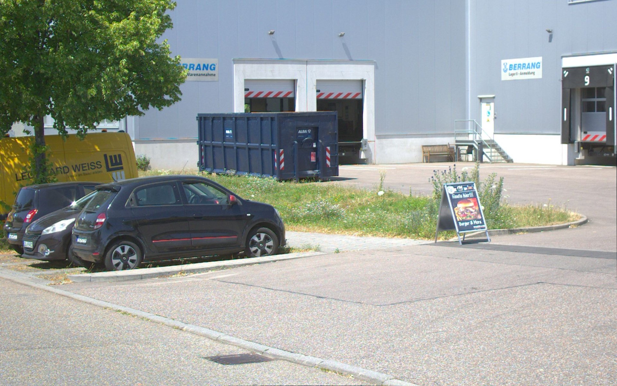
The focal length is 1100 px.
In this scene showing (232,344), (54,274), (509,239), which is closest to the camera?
(232,344)

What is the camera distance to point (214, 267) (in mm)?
17329

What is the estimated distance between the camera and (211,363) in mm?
9679

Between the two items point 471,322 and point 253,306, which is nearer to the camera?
point 471,322

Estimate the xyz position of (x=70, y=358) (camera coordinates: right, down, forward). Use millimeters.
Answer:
(-2127, 1512, 9913)

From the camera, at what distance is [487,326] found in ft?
35.2

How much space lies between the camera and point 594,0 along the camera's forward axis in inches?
1946

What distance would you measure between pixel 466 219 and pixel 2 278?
7869 mm

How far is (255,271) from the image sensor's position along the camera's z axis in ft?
56.0

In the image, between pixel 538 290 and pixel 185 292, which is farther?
pixel 185 292

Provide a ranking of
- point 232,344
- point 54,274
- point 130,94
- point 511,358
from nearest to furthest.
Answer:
point 511,358
point 232,344
point 54,274
point 130,94

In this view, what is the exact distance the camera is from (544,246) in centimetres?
1787

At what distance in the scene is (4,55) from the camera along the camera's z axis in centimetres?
2235

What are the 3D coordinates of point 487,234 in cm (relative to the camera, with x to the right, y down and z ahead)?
(325, 82, 1985)

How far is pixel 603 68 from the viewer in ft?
158

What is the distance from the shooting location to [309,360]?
9.49 m

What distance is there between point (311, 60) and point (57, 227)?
109 ft

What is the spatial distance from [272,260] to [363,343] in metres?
7.87

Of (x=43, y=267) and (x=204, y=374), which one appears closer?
(x=204, y=374)

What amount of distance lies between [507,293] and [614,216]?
12.6m

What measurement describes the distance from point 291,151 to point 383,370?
29.8 metres

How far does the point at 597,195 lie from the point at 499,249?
46.1 feet

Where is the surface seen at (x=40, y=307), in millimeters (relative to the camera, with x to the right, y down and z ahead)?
(-3433, 1510, 14198)
